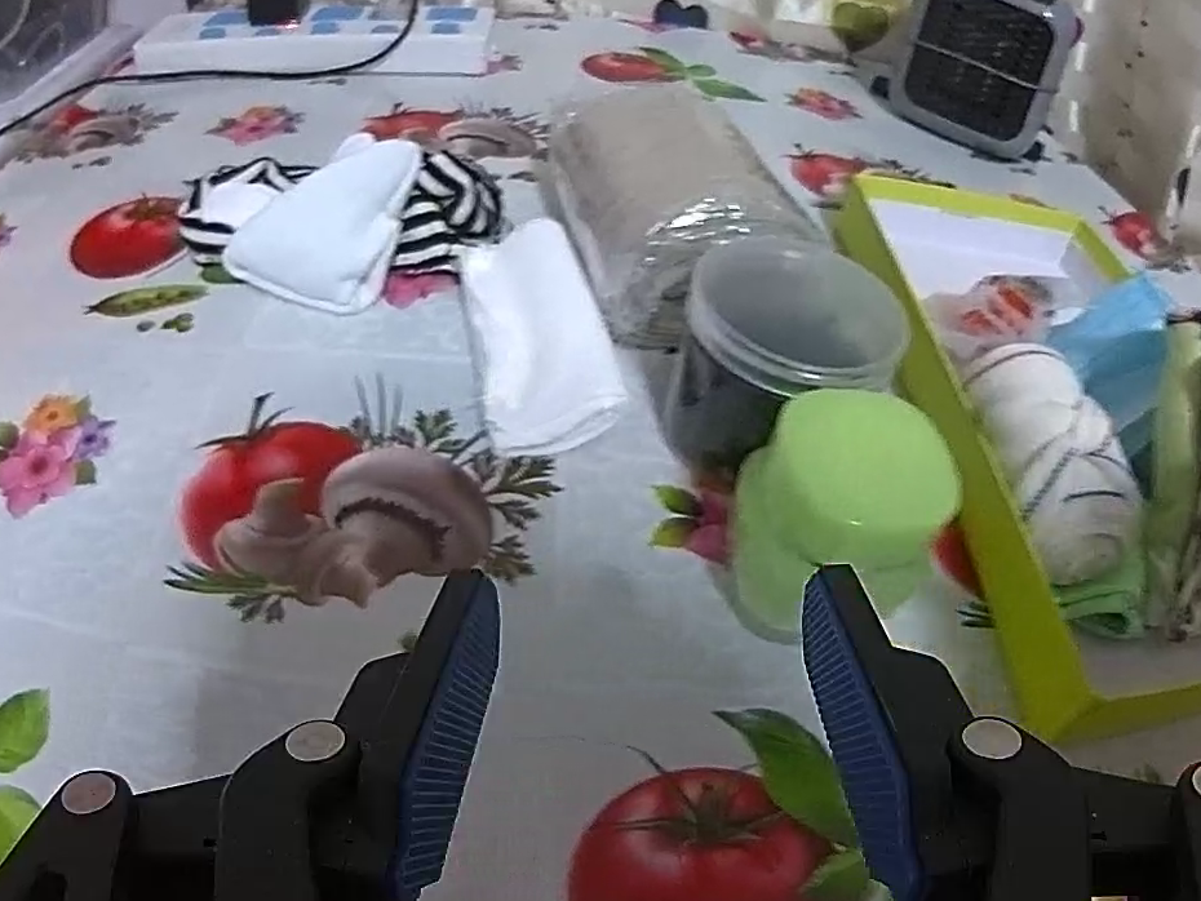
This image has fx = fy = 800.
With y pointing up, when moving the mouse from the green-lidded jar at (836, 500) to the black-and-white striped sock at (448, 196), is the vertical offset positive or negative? positive
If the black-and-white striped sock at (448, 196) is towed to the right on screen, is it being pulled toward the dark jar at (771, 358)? yes
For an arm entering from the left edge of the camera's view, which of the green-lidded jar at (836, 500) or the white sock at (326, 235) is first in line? the white sock
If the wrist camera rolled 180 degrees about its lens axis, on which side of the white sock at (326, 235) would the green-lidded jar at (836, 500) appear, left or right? left
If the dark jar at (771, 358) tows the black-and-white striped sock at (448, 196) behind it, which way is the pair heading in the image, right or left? right
